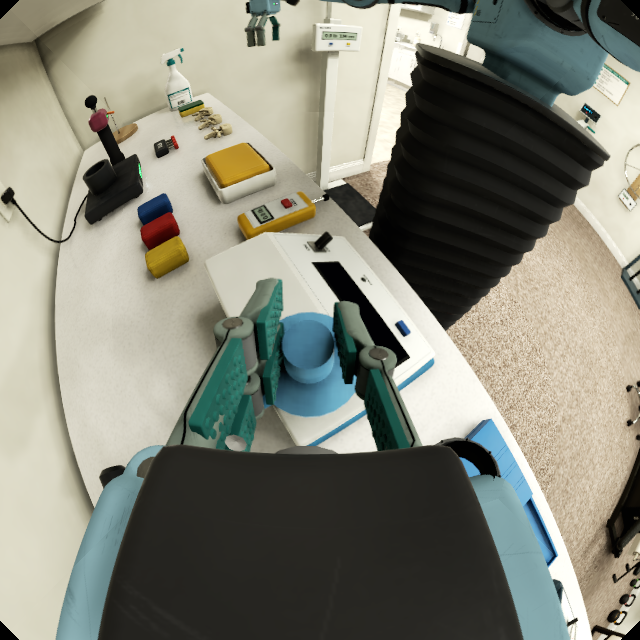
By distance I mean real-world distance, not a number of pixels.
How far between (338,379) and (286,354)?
0.042 meters

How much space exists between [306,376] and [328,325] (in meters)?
0.044

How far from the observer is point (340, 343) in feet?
0.406

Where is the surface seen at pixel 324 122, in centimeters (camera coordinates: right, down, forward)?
(2.5, -110.7, 119.7)

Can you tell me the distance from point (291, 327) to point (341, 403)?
0.056 meters

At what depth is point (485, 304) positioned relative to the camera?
4.665ft

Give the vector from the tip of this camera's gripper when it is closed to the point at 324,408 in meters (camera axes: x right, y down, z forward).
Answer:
(0.009, 0.046, 0.016)

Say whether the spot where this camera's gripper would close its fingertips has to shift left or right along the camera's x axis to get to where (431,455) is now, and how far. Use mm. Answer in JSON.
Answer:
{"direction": "right", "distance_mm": 16}

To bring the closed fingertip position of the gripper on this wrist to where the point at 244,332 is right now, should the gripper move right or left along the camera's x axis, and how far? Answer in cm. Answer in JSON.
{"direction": "left", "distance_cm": 2.0}

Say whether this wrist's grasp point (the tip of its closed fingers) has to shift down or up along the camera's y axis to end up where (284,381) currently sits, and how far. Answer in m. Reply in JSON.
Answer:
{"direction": "down", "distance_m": 0.030}

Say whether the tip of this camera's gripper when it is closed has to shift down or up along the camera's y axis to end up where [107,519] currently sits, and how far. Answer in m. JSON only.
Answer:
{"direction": "down", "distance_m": 0.027}

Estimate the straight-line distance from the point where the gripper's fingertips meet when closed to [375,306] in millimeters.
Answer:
191

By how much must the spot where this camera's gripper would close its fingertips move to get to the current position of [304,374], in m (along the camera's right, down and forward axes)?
(-0.002, 0.022, 0.001)

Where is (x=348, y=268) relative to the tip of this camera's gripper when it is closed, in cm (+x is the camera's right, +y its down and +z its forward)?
(4.2, -7.2, 19.9)

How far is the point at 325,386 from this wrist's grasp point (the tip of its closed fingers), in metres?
0.038

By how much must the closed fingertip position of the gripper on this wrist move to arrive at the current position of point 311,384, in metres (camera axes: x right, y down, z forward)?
(0.001, 0.031, 0.017)

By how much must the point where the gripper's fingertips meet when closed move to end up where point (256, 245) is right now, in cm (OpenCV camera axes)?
(-6.5, -8.9, 14.9)

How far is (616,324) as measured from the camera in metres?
1.446

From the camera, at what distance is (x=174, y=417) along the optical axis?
0.988 ft

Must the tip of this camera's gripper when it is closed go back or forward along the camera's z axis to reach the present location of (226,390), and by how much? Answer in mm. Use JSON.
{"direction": "back", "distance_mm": 65}
